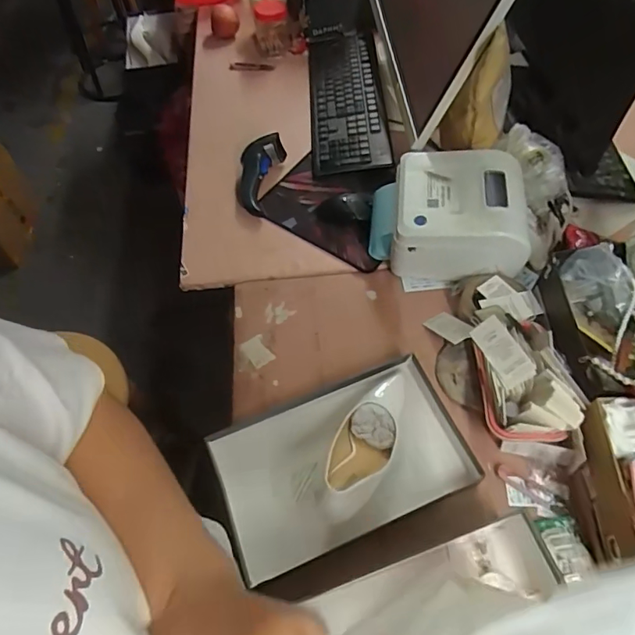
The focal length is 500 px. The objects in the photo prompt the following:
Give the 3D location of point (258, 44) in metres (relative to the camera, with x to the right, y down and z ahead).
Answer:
(-0.130, -0.607, 1.063)

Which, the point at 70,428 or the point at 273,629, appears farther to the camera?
the point at 70,428

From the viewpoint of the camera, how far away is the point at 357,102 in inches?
38.78

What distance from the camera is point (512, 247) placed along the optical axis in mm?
702

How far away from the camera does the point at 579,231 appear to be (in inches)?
32.30

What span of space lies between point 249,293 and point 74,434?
0.494 metres

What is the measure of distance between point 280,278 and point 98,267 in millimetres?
1102

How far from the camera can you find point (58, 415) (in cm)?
31.5

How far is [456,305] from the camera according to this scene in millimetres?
765

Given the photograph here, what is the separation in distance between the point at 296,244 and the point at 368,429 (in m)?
0.347

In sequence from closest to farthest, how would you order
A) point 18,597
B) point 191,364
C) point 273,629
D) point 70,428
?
point 18,597 → point 273,629 → point 70,428 → point 191,364

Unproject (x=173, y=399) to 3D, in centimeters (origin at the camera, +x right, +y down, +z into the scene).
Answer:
(-43.6, 24.6, 151.1)

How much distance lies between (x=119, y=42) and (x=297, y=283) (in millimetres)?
1736

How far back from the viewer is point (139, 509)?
0.324m

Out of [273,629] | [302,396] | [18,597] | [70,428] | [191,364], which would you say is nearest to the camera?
[18,597]

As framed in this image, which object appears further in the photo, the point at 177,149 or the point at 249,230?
the point at 177,149

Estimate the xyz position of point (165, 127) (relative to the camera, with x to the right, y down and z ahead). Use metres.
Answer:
(-0.479, -0.600, 1.524)

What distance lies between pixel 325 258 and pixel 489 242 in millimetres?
262

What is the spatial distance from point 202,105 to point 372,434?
81.1 cm

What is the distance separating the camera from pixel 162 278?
5.394 ft

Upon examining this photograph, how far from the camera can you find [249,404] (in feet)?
2.284

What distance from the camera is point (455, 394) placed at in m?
0.688

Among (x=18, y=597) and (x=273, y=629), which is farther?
(x=273, y=629)
